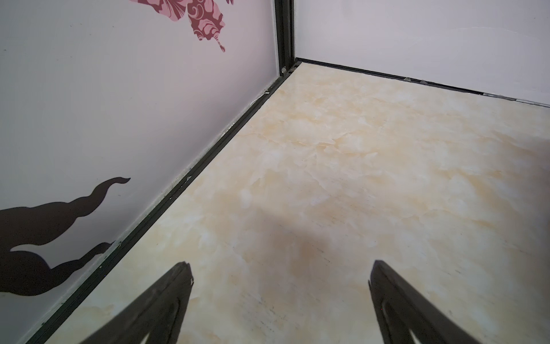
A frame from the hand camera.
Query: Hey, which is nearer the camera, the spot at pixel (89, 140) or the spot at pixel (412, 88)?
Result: the spot at pixel (89, 140)
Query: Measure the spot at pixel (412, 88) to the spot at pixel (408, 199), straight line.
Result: approx. 8.9 inches
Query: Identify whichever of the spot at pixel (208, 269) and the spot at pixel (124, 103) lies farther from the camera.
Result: the spot at pixel (124, 103)
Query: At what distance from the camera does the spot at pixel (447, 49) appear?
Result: approx. 13.0 inches
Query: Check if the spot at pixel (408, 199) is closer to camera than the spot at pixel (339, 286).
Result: no
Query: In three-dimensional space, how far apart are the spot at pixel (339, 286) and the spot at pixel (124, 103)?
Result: approx. 11.5 inches
